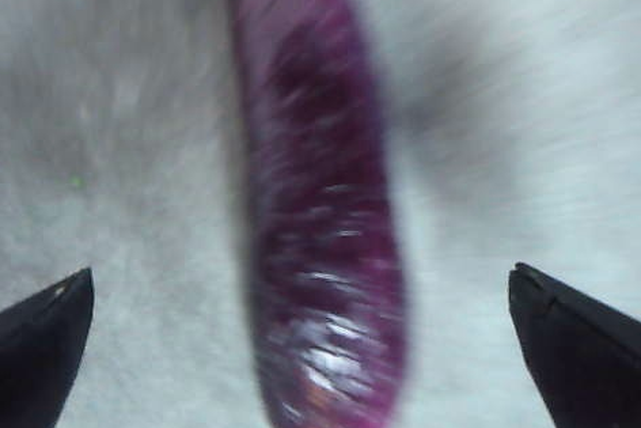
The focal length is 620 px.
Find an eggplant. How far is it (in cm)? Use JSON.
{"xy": [325, 287], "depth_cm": 14.2}
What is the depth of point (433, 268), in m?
0.18
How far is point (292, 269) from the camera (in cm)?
14.3
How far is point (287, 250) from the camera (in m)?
0.14
